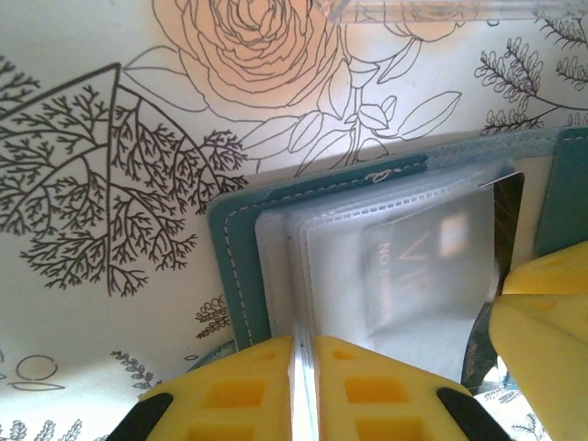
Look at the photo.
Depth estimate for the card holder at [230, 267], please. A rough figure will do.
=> Looks like 8 centimeters.
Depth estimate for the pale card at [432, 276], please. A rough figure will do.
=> Looks like 10 centimeters.
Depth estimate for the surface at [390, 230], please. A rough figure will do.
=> Looks like 9 centimeters.
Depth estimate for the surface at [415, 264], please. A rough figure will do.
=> Looks like 10 centimeters.
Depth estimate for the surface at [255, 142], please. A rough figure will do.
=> Looks like 8 centimeters.
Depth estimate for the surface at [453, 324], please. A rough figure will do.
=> Looks like 11 centimeters.
